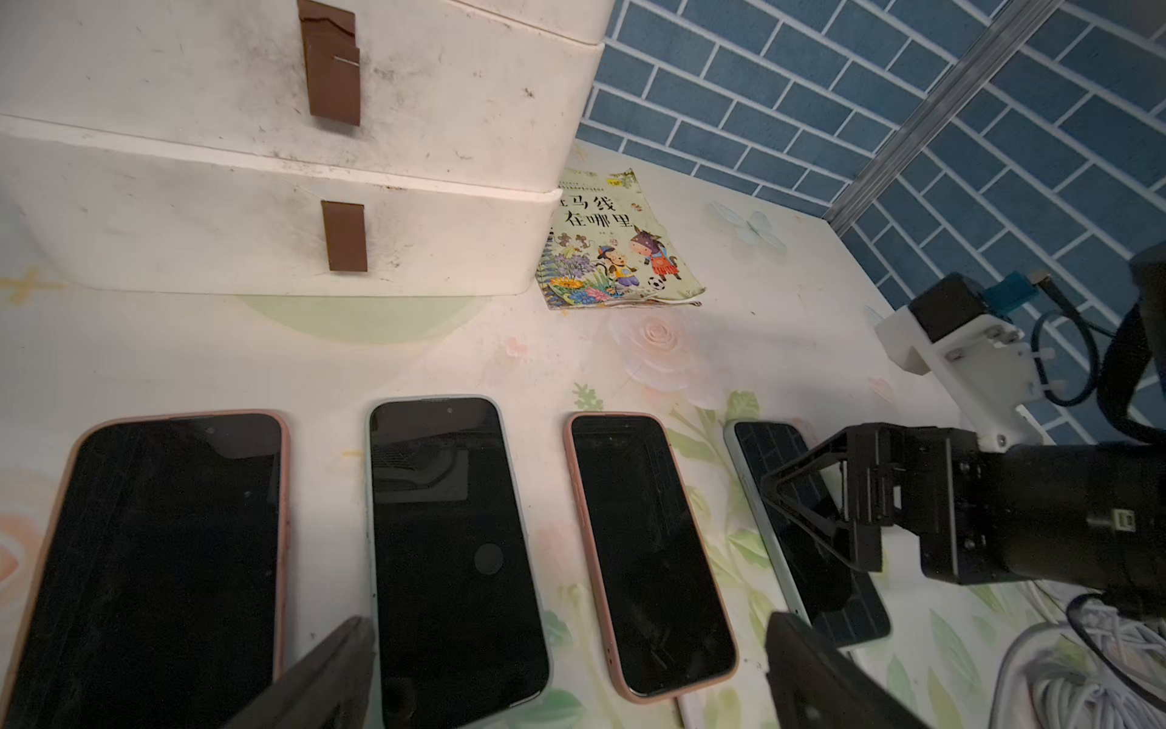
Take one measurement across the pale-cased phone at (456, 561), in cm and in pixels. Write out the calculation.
True size ≈ 7.1 cm
Opposite edges: (374, 568), (528, 556)
Apparent size = √((528 − 374)² + (568 − 556)²) = 154 px
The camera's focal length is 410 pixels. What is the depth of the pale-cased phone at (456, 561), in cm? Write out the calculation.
Distance from the camera = focal length × true size / apparent size = 410 × 7.1 / 154 = 18.9 cm
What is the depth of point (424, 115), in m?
0.206
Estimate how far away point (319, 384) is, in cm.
22.3
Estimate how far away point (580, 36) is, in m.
0.205
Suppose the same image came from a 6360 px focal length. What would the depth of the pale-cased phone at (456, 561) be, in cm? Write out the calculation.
Distance from the camera = focal length × true size / apparent size = 6360 × 7.1 / 154 = 293.2 cm
